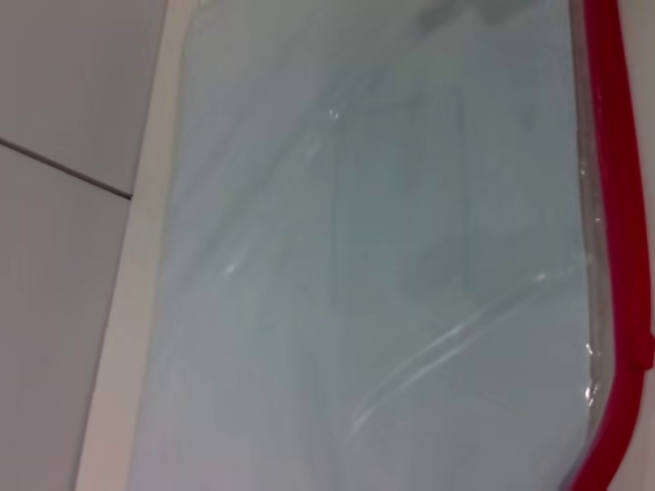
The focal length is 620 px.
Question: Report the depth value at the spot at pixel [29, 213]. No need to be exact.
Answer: Somewhere near 33cm.

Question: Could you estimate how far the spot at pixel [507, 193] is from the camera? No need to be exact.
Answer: About 28cm from the camera.

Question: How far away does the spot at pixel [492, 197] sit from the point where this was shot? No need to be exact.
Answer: It's 28cm away.

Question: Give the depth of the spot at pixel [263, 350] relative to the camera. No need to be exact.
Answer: It's roughly 33cm from the lens.

